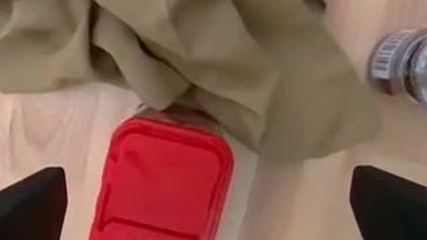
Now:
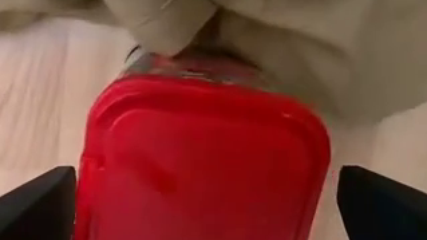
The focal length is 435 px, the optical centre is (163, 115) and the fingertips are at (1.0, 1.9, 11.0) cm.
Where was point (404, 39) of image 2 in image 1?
[306, 109]
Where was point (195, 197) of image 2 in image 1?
[162, 182]
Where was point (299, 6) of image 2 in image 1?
[234, 88]
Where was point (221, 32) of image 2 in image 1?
[195, 98]
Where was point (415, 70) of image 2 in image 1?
[318, 129]
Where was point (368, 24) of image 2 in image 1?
[274, 100]
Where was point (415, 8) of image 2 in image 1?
[313, 91]
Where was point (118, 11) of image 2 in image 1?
[131, 82]
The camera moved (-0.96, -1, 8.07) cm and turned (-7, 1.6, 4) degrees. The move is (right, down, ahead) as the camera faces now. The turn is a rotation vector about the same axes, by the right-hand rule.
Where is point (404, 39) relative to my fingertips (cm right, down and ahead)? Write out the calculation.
Match in image 1: (306, 109)
Lens distortion: small
With the camera's turn undone = (306, 109) rotated by (7, -1.6, -4) degrees = (291, 46)
Disparity in x = 291 − 404 = -113 px
Pixels from centre = 291 − 163 = 128 px
Depth = (focal length × move right − pixels from centre × move ahead) / disparity = (435 × (-0.96) − 128 × 8.07) / (-113) = (-417.6 − 1032.96) / (-113) = -1450.56 / (-113) = 12.8 cm
Right of the camera = (x − centre x) × depth / focal length = (404 − 163) × 12.8 / 435 = 7.1 cm
Down from the camera = (y − centre y) × depth / focal length = (39 − 115) × 12.8 / 435 = -2.2 cm
Offset = (right, down, depth) − fingertips = (7.1, -2.2, 12.8) − (1.0, 1.9, 11.0) = (6.1, -4.1, 1.8) cm
Between the fingers? no
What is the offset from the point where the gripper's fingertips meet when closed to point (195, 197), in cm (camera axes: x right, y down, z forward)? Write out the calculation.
Match in image 1: (162, 182)
Lens distortion: small
With the camera's turn undone = (162, 182) rotated by (7, -1.6, -4) degrees = (153, 129)
Disparity in y = 129 − 197 = -68 px
Pixels from centre = 129 − 115 = 14 px
Depth = (focal length × move down − pixels from centre × move ahead) / disparity = (435 × (-1) − 14 × 8.07) / (-68) = (-435 − 112.98) / (-68) = -547.98 / (-68) = 8.1 cm
Right of the camera = (x − centre x) × depth / focal length = (195 − 163) × 8.1 / 435 = 0.6 cm
Down from the camera = (y − centre y) × depth / focal length = (197 − 115) × 8.1 / 435 = 1.5 cm
Offset = (right, down, depth) − fingertips = (0.6, 1.5, 8.1) − (1.0, 1.9, 11.0) = (-0.4, -0.4, -2.9) cm
Between the fingers? maybe
